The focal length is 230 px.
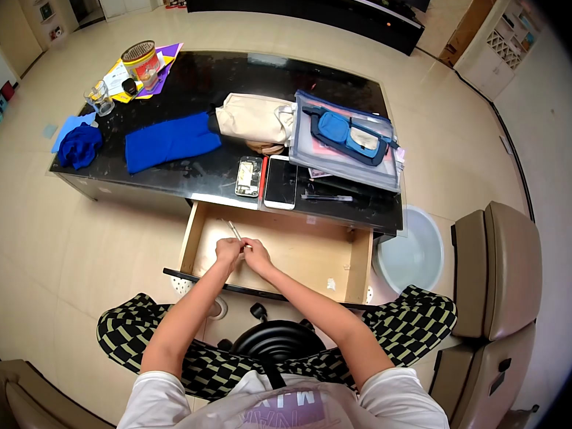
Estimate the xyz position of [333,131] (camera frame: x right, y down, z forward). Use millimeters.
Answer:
(134, -227, 588)

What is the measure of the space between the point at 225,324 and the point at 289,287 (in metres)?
0.463

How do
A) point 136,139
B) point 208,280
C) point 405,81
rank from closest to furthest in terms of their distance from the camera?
point 208,280
point 136,139
point 405,81

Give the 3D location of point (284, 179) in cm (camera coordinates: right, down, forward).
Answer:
(-0.4, -9.7, 63.0)

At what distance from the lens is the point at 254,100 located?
59.4 cm

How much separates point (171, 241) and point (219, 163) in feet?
1.388

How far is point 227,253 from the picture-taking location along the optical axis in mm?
490

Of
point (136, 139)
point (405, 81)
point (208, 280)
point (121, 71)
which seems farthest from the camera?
point (405, 81)

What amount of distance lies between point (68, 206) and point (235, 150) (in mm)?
1092

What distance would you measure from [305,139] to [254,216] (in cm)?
31.6

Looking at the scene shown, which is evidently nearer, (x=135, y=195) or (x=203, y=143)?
(x=203, y=143)

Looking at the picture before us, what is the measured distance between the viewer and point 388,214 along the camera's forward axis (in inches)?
24.17

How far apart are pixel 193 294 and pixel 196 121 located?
1.610ft

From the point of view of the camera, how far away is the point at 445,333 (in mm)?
401

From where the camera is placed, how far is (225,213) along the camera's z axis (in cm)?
73.7

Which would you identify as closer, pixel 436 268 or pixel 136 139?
pixel 136 139

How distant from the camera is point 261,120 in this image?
1.842ft

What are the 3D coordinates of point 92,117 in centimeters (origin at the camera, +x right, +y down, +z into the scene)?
(-72.5, -38.0, 56.2)

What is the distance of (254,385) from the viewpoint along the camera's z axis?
1.254 ft

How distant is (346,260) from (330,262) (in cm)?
6.2

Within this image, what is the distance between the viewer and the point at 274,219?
30.06 inches

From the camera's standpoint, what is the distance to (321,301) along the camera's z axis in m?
0.420

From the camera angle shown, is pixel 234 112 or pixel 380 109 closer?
pixel 234 112
